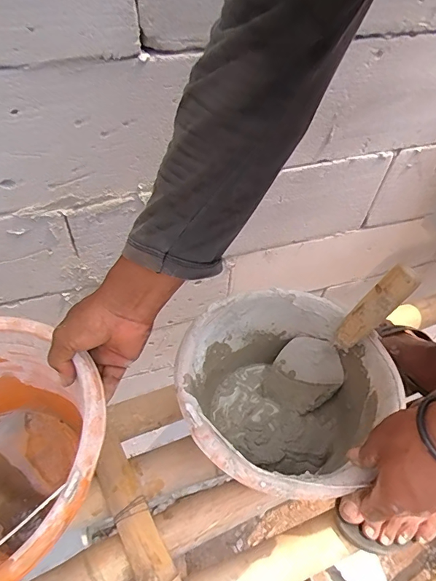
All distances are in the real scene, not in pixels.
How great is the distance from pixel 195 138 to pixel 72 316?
0.20 metres

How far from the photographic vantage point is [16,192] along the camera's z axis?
0.59 meters

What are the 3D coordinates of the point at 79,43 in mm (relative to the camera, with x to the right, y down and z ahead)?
(-157, -280, 463)

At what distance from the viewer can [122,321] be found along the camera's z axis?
384mm

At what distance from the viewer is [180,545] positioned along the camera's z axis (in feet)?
1.64

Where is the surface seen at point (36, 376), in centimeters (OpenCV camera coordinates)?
(-21.3, 10.2, 48.2)

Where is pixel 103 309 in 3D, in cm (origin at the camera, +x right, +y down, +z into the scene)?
(-10.6, 1.7, 38.0)

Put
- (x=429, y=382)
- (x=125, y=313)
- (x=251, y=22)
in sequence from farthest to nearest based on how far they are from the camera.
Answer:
1. (x=429, y=382)
2. (x=125, y=313)
3. (x=251, y=22)

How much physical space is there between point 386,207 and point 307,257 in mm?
201

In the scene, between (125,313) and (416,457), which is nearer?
(416,457)

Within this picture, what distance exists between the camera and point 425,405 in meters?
0.32

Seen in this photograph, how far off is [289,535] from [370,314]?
0.968 feet

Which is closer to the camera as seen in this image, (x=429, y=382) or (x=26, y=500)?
(x=26, y=500)

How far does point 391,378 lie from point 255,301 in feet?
0.62

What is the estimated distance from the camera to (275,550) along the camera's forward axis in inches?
19.71

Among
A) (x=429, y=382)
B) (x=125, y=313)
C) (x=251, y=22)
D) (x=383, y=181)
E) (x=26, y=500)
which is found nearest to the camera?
(x=251, y=22)

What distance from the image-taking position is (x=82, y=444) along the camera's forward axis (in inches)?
14.10

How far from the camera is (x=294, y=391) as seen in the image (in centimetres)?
56.3

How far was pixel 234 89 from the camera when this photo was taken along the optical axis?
28.9 centimetres

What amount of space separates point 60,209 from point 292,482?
504 millimetres

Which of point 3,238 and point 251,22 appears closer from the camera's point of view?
point 251,22

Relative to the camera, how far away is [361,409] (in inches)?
19.49

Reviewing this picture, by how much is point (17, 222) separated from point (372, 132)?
61.4 cm
